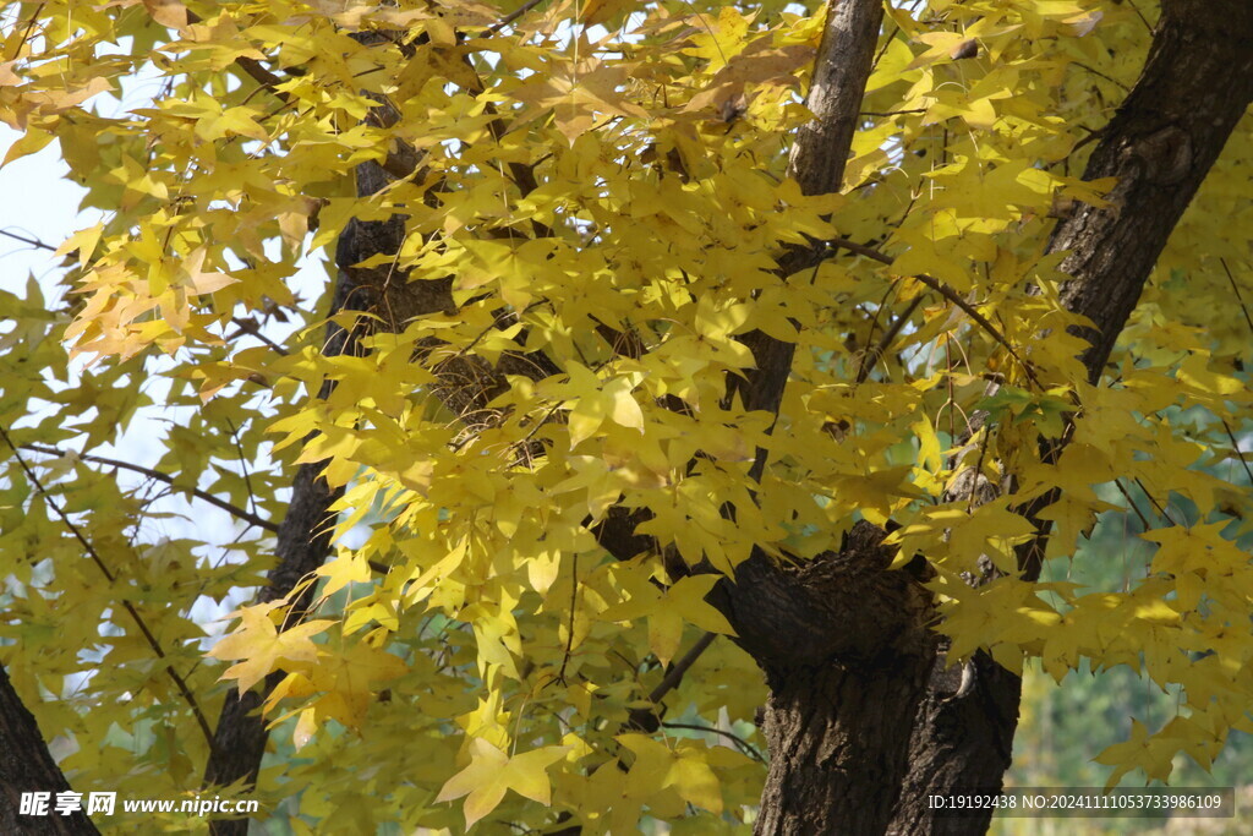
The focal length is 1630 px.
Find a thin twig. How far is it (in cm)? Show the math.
Location: (164, 479)
Opposite edges: (23, 444), (277, 526)
Size in the image = sqrt((277 - 23)^2 + (526 - 444)^2) = 267 px
Physical size ≈ 27.7 cm
Distance = focal length * physical size / size in the image = 1630 * 27.7 / 267 = 169.1 cm
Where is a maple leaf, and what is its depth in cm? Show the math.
Location: (501, 777)
Opposite edges: (436, 796), (568, 749)
Size in the image = sqrt((568 - 436)^2 + (796 - 749)^2) = 140 px
Physical size ≈ 8.8 cm
Distance = focal length * physical size / size in the image = 1630 * 8.8 / 140 = 102.5 cm
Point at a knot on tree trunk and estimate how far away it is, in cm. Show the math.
Location: (829, 607)
Opposite edges: (716, 605), (931, 607)
Size in the image = sqrt((931 - 716)^2 + (607 - 605)^2) = 215 px
Physical size ≈ 17.7 cm
Distance = focal length * physical size / size in the image = 1630 * 17.7 / 215 = 134.2 cm
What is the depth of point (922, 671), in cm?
136.7
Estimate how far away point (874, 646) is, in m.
1.355
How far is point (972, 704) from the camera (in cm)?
139.5
